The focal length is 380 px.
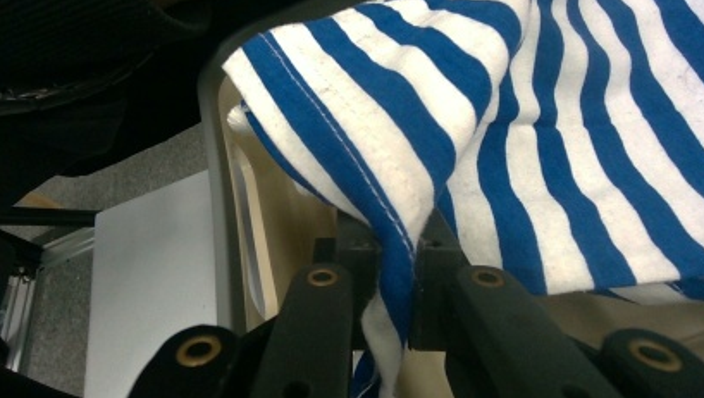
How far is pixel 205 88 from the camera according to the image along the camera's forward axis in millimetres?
170

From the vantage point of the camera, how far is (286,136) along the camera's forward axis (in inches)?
3.52

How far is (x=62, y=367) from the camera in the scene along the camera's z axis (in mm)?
984

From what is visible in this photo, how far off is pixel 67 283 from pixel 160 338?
1.178 metres

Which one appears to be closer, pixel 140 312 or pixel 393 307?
pixel 393 307

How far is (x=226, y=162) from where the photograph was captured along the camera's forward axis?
146 mm

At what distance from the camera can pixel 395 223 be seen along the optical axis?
0.267 ft

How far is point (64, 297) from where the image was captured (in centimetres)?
108.2

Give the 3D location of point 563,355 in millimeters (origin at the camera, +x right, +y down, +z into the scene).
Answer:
(28, 21, 51)

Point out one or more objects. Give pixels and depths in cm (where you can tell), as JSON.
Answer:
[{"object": "cloth", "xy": [463, 119]}, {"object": "basket wall", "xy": [214, 214], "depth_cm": 12.9}]

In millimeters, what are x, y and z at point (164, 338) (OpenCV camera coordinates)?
(-105, 78, 207)

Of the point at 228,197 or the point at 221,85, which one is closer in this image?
the point at 228,197

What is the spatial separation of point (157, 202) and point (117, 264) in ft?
0.154

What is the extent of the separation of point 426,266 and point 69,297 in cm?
133.5

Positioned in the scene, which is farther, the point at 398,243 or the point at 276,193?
the point at 276,193

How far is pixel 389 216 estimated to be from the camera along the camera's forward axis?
0.082 m

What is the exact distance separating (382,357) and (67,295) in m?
1.334

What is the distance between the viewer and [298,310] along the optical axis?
62mm
